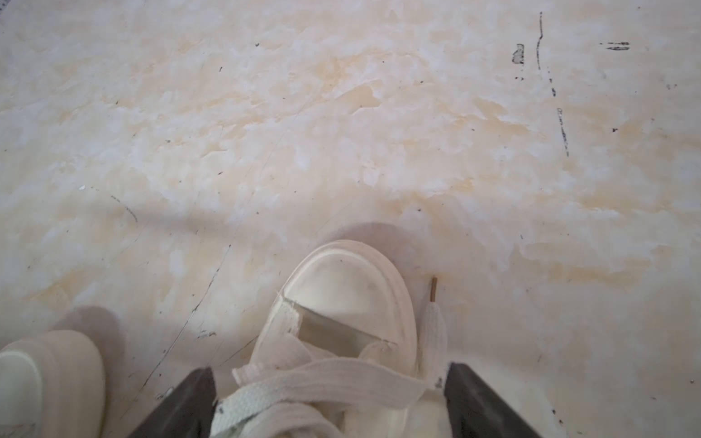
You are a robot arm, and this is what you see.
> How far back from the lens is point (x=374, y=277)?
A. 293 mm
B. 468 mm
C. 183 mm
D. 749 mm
C
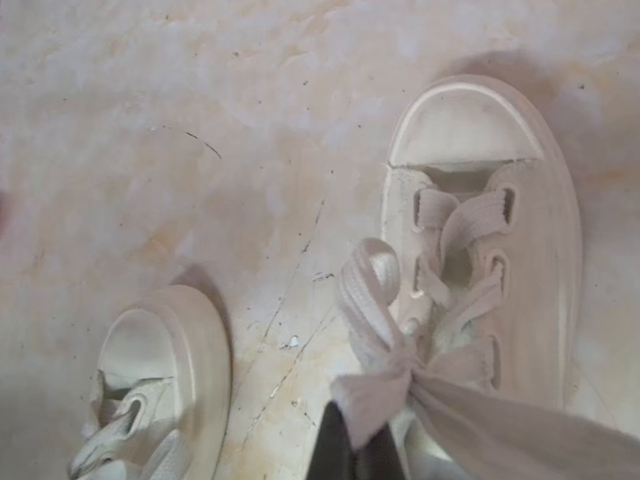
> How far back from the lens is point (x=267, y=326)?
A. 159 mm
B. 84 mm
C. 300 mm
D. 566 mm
C
